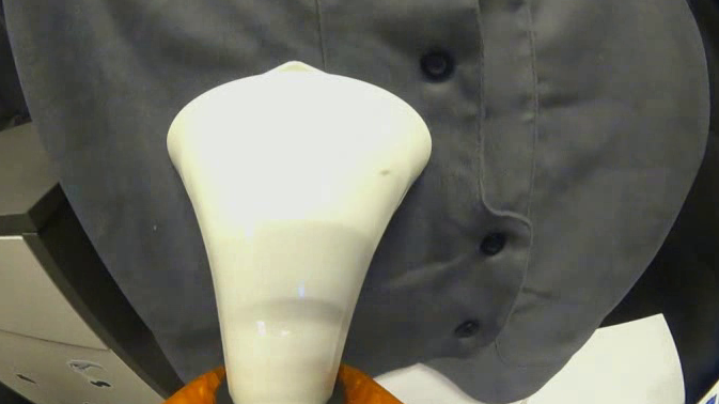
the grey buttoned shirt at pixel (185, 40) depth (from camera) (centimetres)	11.6
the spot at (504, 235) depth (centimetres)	18.0
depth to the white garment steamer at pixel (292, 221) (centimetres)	10.2
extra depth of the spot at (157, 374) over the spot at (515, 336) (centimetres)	8.8
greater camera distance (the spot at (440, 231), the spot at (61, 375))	spot at (61, 375)
